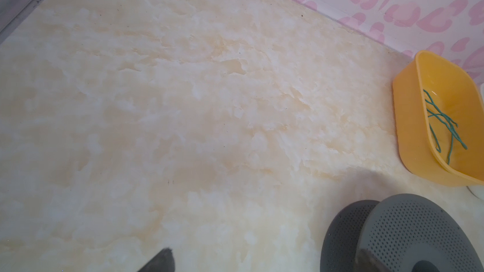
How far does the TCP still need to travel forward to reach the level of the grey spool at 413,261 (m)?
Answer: ~0.08 metres
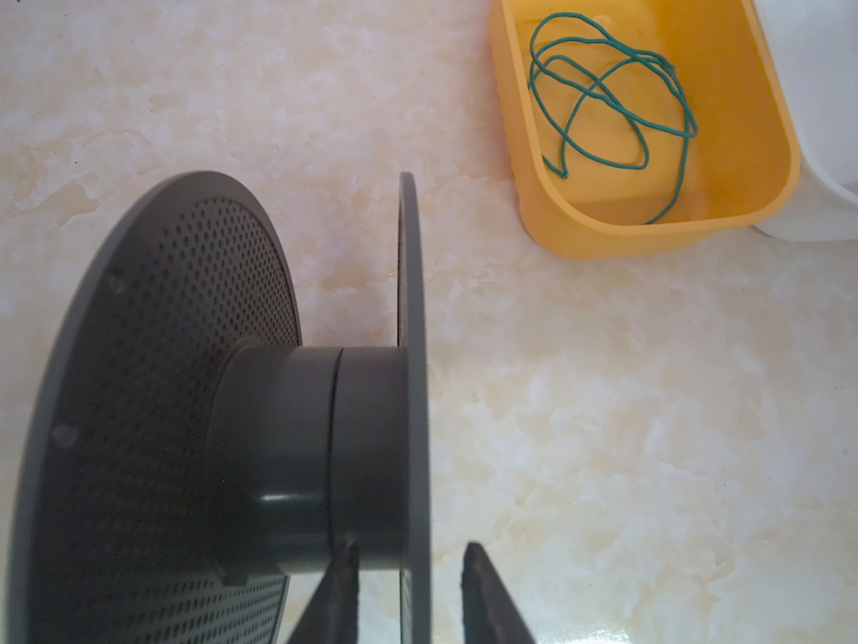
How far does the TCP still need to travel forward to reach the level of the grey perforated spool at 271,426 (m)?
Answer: ~0.03 metres
